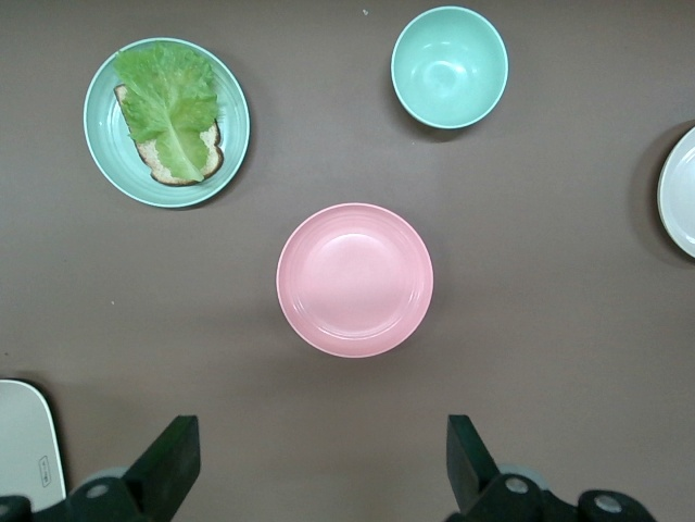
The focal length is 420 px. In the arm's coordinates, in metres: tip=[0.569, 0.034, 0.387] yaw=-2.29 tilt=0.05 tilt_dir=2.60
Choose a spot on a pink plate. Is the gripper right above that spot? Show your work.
Pink plate: at (355, 265)
Where the gripper would land: (340, 271)
Gap right in the picture ≈ 0.021 m
Gap up in the picture ≈ 0.006 m
Picture right, in the arm's axes = (cos(yaw), sin(yaw)) = (cos(-2.29), sin(-2.29)) = (-0.659, -0.752)
Picture up, in the arm's axes = (-sin(yaw), cos(yaw)) = (0.752, -0.659)
Move = gap right × picture right + gap up × picture up = 0.021 × (-0.659, -0.752) + 0.006 × (0.752, -0.659) = (-0.009, -0.020) m
Goal = tip + move = (0.569, 0.034) + (-0.009, -0.020) = (0.560, 0.014) m
Distance to move = √((-0.009)² + (-0.020)²) = 0.022 m
Lined up (within 0.02 m)? 0.022 ≥ 0.02, so no
